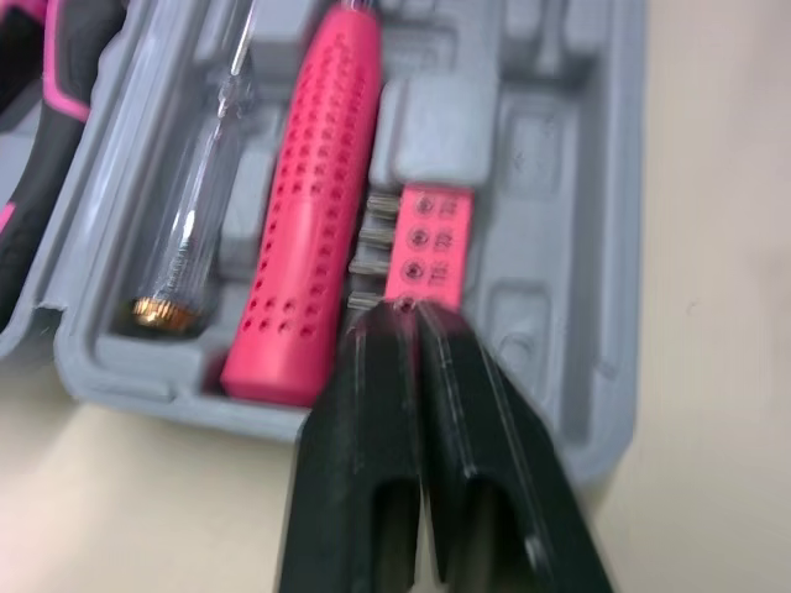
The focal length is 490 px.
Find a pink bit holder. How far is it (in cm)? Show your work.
Pixel: (427, 242)
Edges: (393, 240), (466, 250)
Span in pixels = sqrt((466 - 393)^2 + (250 - 240)^2) = 74 px
Actual span: about 1.6 cm
Distance = focal length * actual span / span in pixels = 490 * 1.6 / 74 = 10.6 cm
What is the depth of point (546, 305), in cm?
11.5
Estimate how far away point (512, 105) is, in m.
0.128
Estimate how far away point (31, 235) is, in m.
0.110
